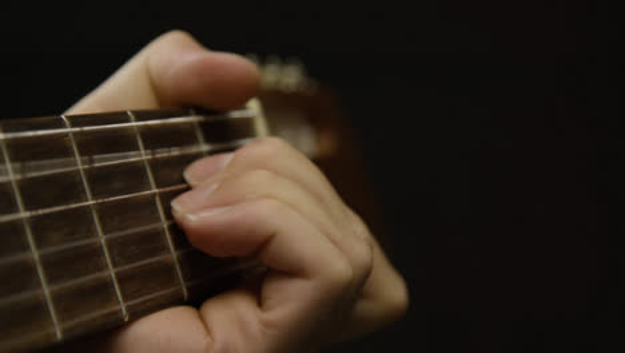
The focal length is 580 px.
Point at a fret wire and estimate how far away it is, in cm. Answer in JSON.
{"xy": [95, 219], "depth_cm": 14.1}
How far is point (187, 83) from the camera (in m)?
0.18
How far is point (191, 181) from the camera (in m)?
0.16
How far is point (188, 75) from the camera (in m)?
0.18
